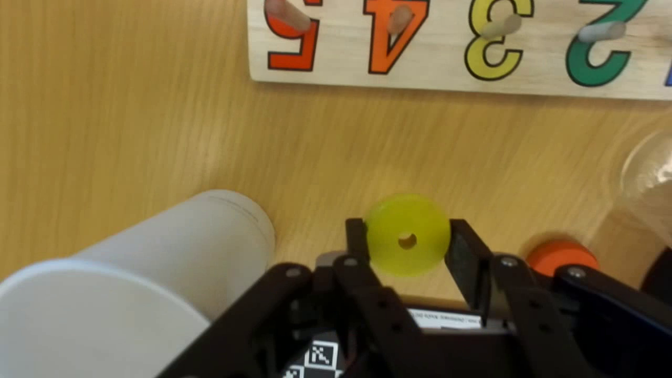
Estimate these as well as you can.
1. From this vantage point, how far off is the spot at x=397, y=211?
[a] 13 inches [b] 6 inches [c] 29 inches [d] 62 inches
b
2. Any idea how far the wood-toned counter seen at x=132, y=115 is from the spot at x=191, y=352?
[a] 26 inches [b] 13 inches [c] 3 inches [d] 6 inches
d
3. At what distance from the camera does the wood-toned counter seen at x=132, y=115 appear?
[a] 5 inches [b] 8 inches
b
